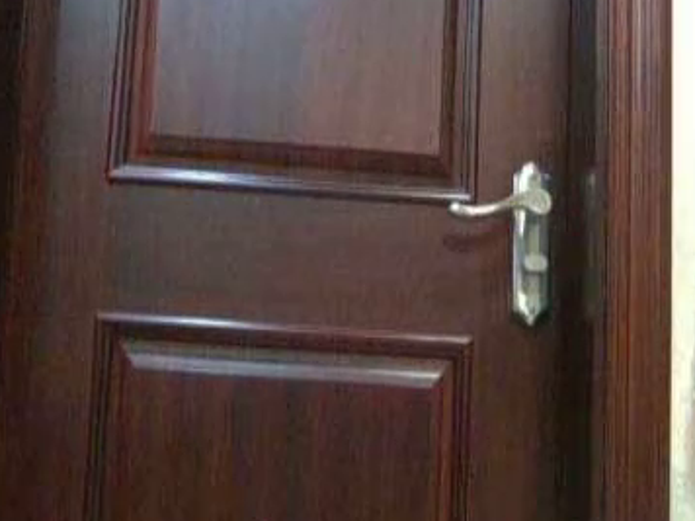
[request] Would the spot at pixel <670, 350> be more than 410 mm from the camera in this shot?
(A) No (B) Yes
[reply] B
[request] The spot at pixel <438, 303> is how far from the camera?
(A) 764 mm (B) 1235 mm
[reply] A
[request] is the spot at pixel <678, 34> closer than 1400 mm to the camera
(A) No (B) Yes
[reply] B
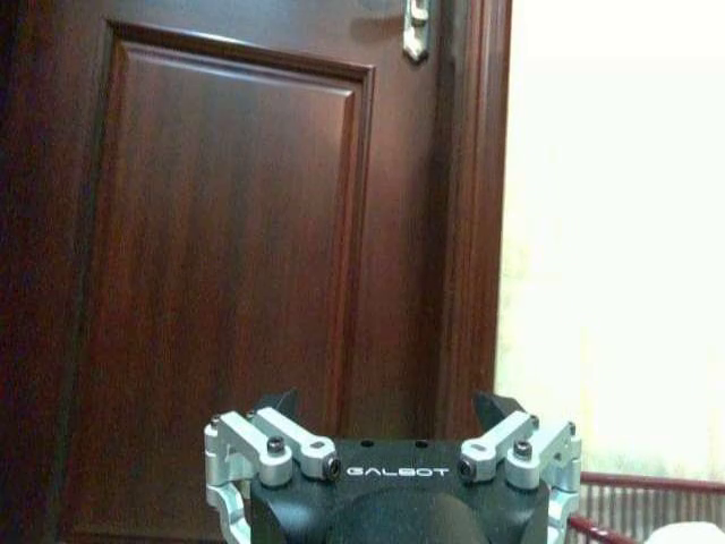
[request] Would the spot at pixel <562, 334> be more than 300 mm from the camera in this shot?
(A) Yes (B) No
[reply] A
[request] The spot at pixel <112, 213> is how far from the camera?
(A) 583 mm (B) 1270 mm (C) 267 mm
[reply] A
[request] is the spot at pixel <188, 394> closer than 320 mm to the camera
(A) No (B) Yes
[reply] A
